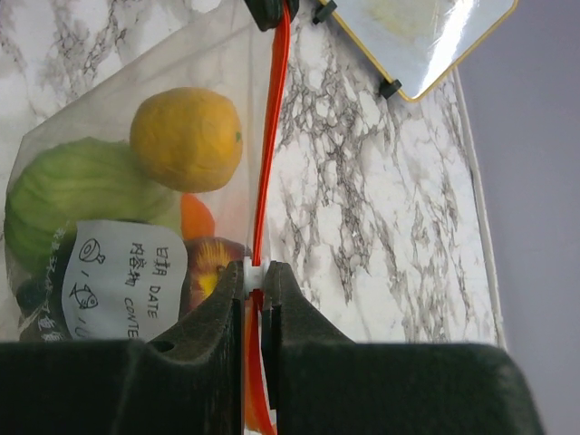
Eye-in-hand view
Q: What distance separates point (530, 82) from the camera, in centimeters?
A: It's 69.0 centimeters away.
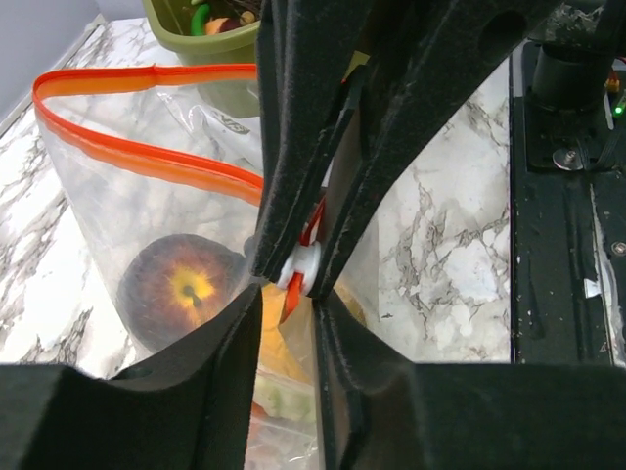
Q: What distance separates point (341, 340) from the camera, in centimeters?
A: It's 9.3 centimeters away.
